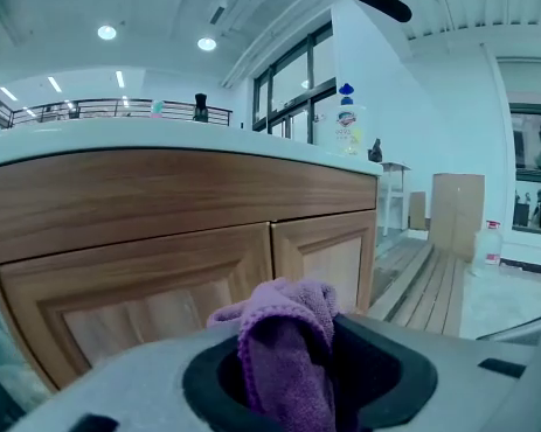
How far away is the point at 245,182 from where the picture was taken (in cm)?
18.2

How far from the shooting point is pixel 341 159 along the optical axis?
260 mm

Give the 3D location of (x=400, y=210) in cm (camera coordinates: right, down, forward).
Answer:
(153.3, -8.3, 175.7)

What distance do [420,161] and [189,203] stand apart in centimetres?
252.6

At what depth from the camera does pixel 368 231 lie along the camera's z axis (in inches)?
13.21

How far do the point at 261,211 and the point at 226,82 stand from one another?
6833 millimetres

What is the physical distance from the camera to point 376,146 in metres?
1.482

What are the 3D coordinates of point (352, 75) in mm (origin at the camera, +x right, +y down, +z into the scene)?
(1224, -2365, 2291)

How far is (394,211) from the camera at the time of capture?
1.801m

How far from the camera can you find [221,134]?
164 mm

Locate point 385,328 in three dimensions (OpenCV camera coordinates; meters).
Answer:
(0.055, 0.057, 0.066)

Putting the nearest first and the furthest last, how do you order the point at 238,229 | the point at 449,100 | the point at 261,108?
the point at 238,229, the point at 449,100, the point at 261,108

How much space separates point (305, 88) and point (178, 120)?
4.431 metres

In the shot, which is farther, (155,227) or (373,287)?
(373,287)

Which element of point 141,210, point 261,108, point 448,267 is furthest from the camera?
point 261,108

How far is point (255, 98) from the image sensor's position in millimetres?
5137

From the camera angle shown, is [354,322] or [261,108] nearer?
[354,322]

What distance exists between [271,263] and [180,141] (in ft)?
0.512

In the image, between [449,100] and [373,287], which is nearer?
[373,287]

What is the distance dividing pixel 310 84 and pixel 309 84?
3.7cm

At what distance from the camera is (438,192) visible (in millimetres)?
1505

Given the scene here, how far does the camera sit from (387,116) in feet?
6.411

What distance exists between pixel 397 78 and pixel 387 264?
2569 mm
